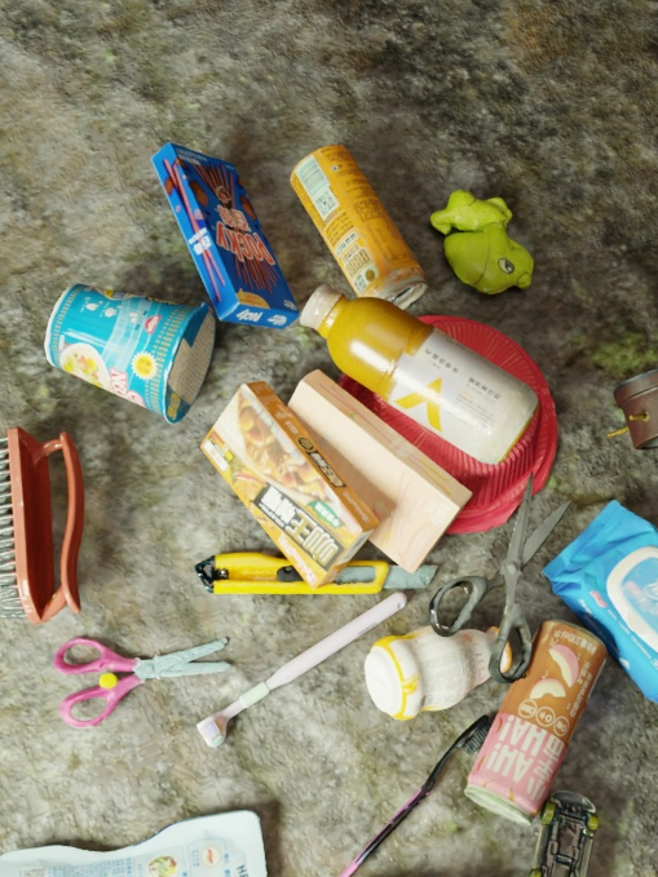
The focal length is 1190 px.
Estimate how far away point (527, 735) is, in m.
0.86
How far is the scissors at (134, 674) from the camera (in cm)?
89.6
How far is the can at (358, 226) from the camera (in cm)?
100.6
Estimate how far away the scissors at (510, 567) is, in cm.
90.3
